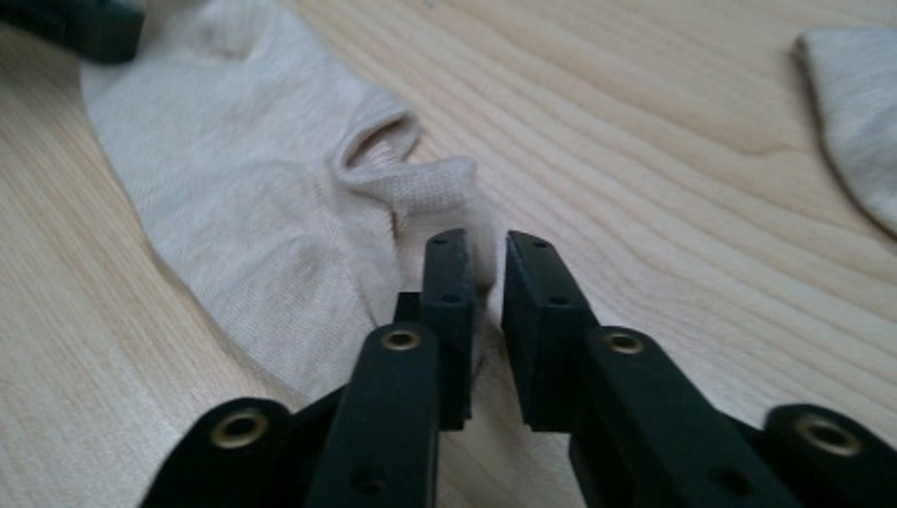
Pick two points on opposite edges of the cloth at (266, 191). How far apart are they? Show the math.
Actual size ≈ 8.4 cm
Edges: (177, 276), (379, 87)
Size in the image = sqrt((379 - 177)^2 + (276 - 87)^2) = 277 px
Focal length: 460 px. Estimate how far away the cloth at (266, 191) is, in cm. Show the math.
Depth = focal length * actual size / size in the image = 460 * 8.4 / 277 = 13.9 cm
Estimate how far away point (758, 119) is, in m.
0.146
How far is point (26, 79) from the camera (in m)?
0.168
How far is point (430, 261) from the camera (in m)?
0.086
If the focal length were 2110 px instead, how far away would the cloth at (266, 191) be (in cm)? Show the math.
Depth = focal length * actual size / size in the image = 2110 * 8.4 / 277 = 64.0 cm
